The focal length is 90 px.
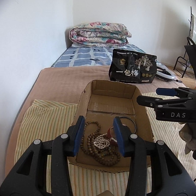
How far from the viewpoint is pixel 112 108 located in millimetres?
298

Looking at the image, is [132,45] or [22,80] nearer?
[22,80]

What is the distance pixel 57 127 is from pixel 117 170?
189 millimetres

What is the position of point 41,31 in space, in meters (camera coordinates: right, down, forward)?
(-0.337, -0.392, 0.366)

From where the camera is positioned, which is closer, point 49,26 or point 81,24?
point 49,26

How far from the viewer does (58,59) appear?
0.71 meters

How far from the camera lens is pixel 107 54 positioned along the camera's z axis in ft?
2.50

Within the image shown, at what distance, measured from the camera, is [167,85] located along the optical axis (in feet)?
1.42

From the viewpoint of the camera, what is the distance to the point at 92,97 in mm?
328

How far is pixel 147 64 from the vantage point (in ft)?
1.25

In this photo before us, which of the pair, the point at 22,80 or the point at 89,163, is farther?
the point at 22,80

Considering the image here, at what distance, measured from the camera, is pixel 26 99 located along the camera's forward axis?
1.081 feet

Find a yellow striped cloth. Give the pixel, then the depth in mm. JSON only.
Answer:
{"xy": [45, 117], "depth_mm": 254}

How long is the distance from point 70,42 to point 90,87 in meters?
1.11

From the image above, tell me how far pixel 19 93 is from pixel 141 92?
0.52 meters

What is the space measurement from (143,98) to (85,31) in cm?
102.8

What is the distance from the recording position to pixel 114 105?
30.6 cm

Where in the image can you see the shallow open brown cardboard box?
(143, 108)

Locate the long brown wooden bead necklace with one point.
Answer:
(98, 152)

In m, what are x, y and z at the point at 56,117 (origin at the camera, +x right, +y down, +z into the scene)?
(-0.125, 0.061, 0.260)

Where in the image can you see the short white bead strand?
(101, 141)
